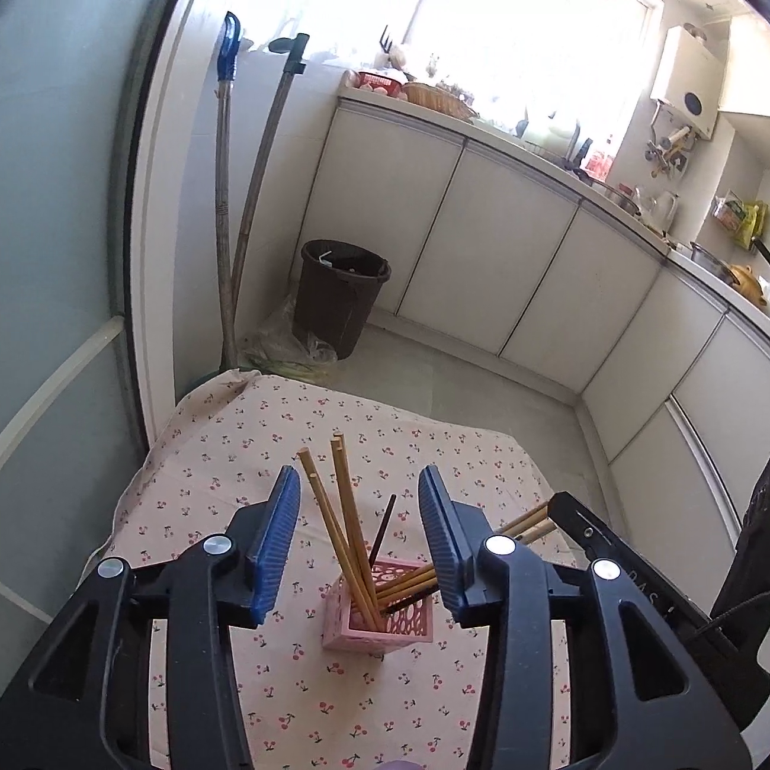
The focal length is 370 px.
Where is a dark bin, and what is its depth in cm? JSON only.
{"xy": [336, 298], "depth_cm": 94.6}
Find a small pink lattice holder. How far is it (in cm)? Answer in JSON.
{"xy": [408, 626], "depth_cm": 28.0}
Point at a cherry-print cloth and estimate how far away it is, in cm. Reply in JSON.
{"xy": [290, 685], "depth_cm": 25.5}
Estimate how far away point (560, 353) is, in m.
1.202
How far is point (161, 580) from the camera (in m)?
0.068
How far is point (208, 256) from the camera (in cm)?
60.0
